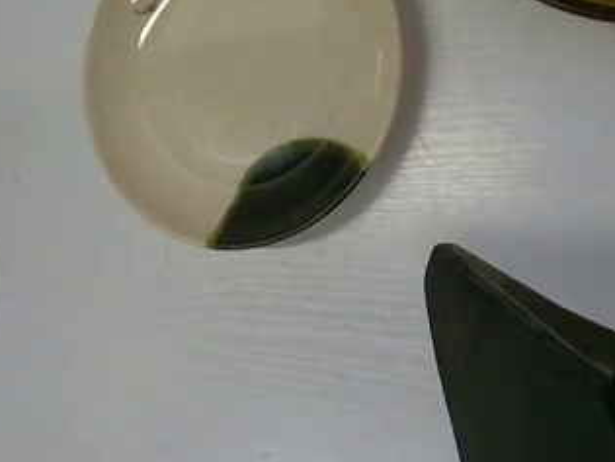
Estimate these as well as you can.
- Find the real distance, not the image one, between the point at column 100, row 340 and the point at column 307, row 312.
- Approximately 11.2 centimetres.
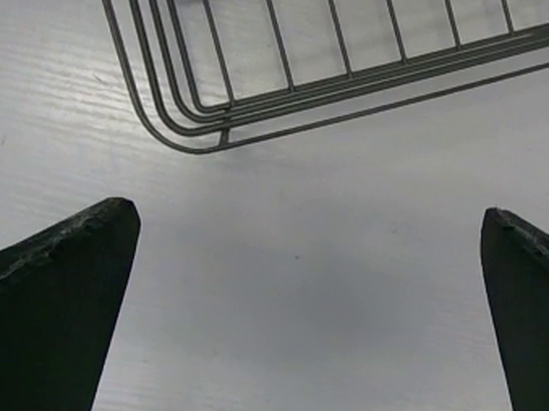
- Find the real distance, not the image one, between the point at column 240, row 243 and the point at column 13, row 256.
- Approximately 22.9 centimetres.
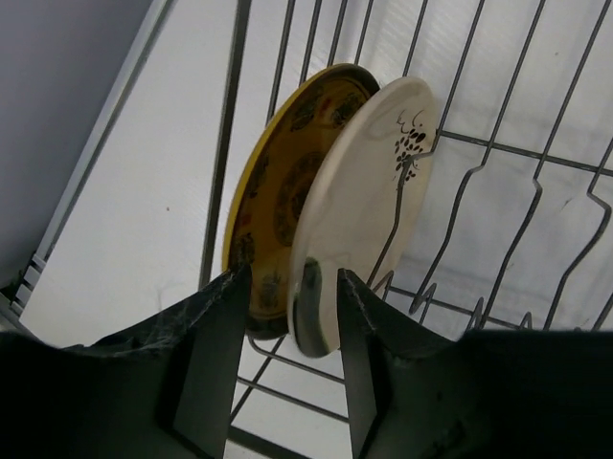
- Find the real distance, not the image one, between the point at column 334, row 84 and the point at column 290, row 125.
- Approximately 3.1 centimetres.
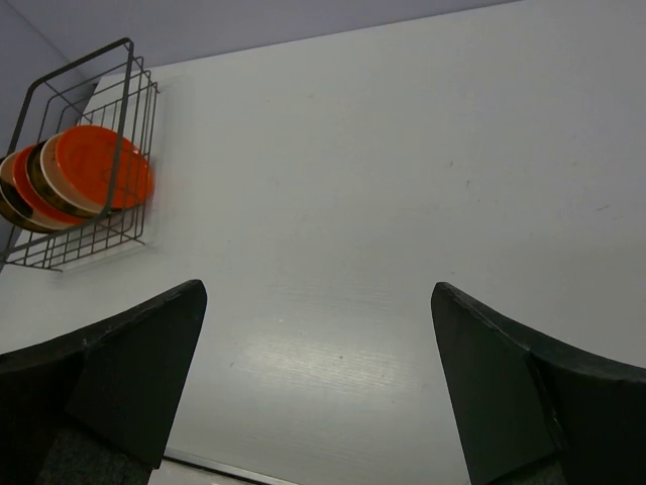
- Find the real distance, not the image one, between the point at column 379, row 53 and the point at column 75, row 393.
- Approximately 67.4 centimetres.
